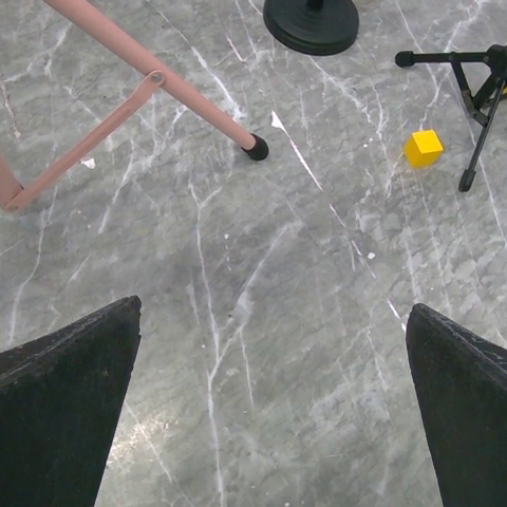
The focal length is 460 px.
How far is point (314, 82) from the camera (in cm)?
48.2
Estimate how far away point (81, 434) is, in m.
0.107
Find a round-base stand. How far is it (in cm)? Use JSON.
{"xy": [313, 25], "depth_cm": 49.5}
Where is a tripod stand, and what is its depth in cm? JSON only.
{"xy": [505, 58], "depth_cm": 42.0}
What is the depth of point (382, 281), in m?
0.398
